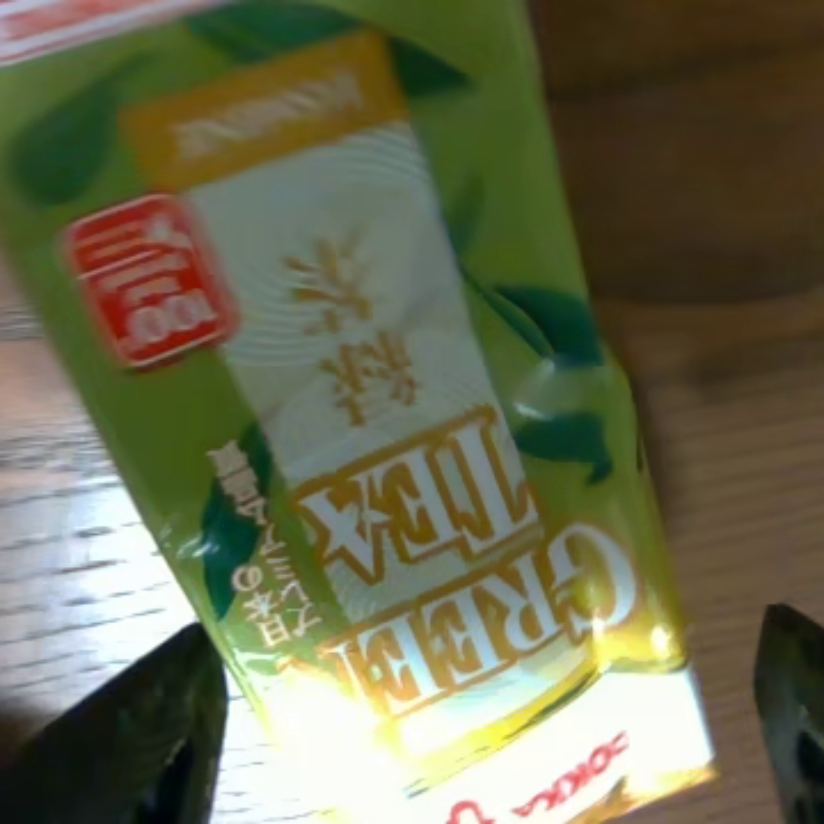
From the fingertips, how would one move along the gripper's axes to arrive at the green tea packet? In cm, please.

2.3 cm left, 6.1 cm up, 1.2 cm forward

